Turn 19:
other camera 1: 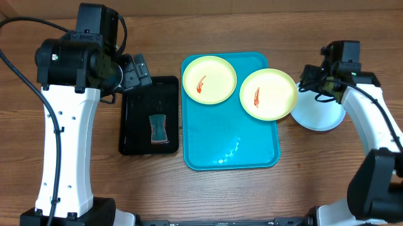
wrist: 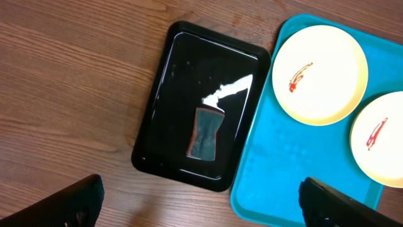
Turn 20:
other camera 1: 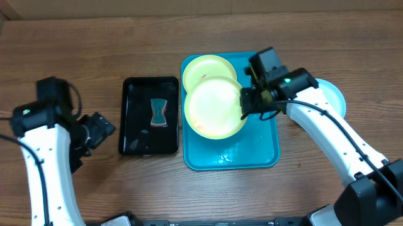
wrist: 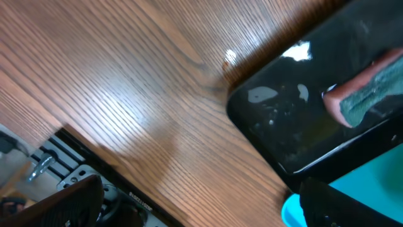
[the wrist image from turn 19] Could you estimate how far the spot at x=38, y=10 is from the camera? 14.2 inches
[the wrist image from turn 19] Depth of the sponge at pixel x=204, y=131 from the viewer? 15.6 inches
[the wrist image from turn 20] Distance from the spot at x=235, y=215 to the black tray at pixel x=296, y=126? 7.3 inches
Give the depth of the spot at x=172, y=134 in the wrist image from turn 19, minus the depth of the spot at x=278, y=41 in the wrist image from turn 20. 6.1 inches
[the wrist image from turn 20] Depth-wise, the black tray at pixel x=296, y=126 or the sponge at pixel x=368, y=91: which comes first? the sponge
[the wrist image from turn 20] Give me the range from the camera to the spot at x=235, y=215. 13.7 inches
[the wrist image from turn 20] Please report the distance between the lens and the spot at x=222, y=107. 10.7 inches
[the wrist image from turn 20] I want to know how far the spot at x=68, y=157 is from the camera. 10.9 inches
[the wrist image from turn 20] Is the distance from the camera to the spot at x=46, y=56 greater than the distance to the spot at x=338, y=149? no
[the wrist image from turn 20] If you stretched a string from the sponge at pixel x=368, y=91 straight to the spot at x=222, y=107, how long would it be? 6.8 inches
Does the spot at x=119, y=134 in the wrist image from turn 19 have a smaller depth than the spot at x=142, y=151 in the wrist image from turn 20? no
